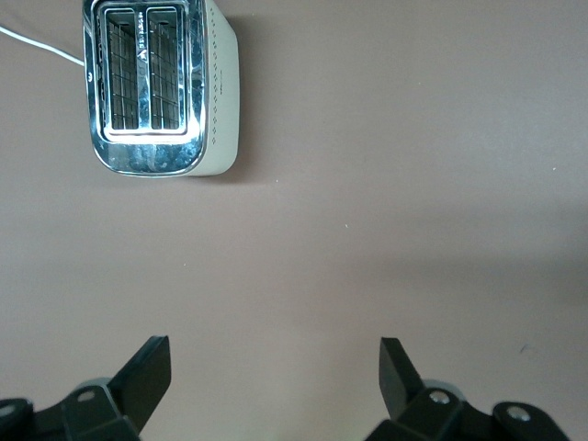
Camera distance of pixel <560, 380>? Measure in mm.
roughly 595 mm
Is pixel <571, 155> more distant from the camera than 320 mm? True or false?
true
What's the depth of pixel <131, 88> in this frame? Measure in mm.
roughly 457 mm
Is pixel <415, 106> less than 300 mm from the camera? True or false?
false
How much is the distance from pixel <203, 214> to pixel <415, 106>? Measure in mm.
roughly 393 mm
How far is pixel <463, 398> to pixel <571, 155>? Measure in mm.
roughly 437 mm
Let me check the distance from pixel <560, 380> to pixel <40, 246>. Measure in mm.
roughly 947 mm
